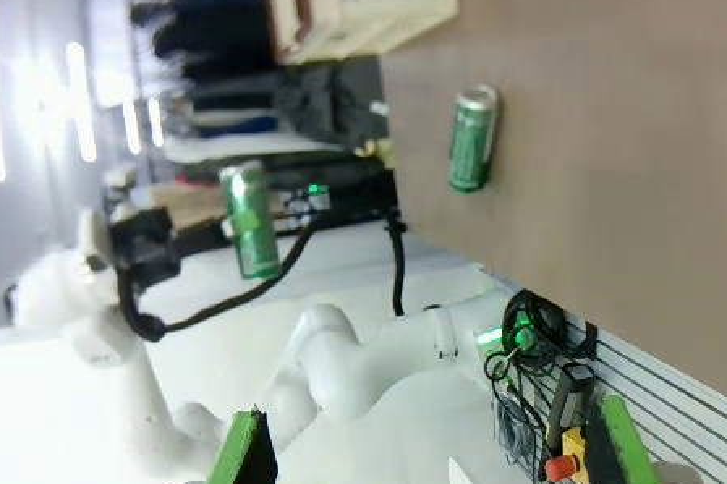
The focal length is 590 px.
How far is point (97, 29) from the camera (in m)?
2.562
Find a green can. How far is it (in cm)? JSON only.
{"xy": [243, 182], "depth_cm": 68.7}
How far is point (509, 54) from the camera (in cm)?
63.8
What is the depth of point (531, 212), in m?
0.652
